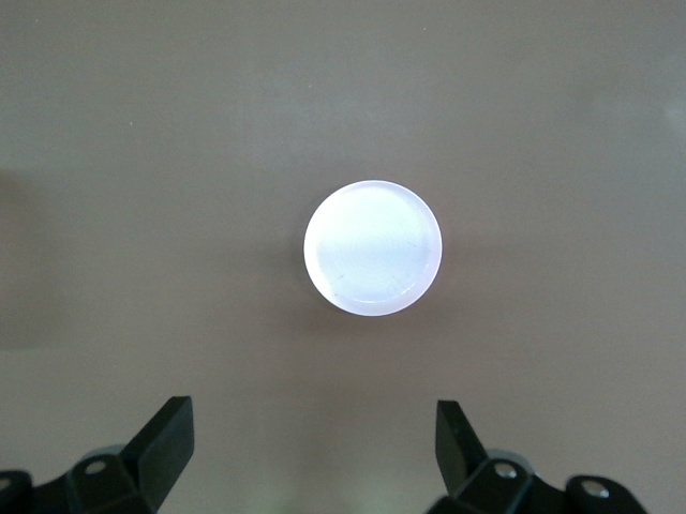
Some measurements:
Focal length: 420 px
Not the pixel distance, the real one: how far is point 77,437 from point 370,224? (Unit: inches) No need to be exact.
22 in
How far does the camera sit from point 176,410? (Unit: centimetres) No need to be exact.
14 cm
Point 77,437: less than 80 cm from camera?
yes
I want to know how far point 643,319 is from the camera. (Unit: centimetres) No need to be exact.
59 cm
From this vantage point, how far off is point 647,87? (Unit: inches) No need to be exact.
21 in
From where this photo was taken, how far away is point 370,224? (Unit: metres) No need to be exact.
0.56 m
